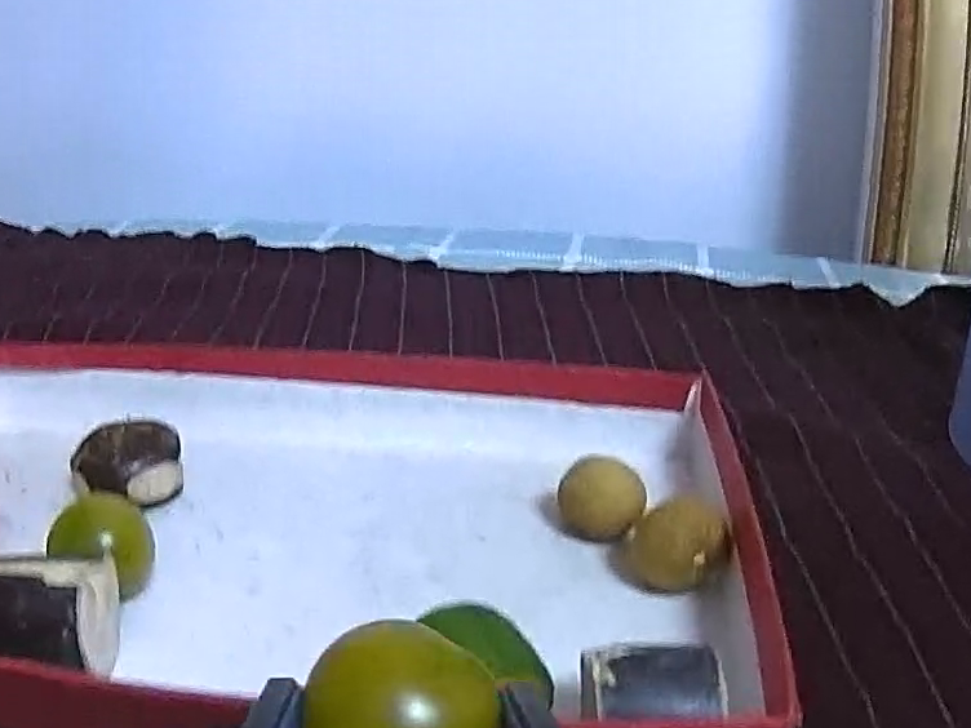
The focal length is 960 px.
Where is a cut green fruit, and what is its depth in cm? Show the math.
Position in the image: (98, 524)
Edge pixels: (60, 511), (153, 565)
Span in the image = √((153 − 60)² + (565 − 511)²) = 108 px
True span ≈ 3.2 cm
Distance from the camera = focal length × true span ÷ span in the image = 960 × 3.2 ÷ 108 = 28.4 cm
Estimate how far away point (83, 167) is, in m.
1.057
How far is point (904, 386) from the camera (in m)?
0.426
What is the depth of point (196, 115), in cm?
97.8
